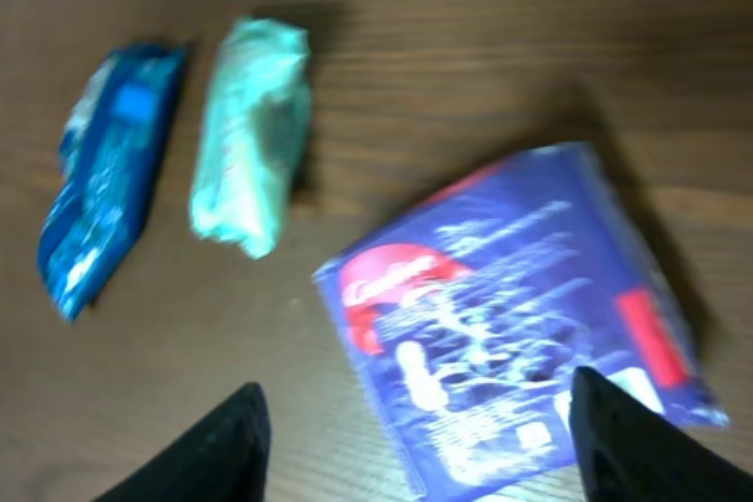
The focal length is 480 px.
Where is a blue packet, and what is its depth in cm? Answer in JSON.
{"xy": [122, 112], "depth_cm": 27.4}
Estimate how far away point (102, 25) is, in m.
0.32
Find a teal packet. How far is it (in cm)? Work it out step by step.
Position in the image: (256, 121)
Edge pixels: (234, 240), (273, 21)
Apparent span = √((273 − 234)² + (240 − 21)²) = 222 px
True span ≈ 11.3 cm
Depth = focal length × true span / apparent span = 480 × 11.3 / 222 = 24.4 cm
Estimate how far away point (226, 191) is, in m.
0.24
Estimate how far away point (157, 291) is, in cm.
31.0
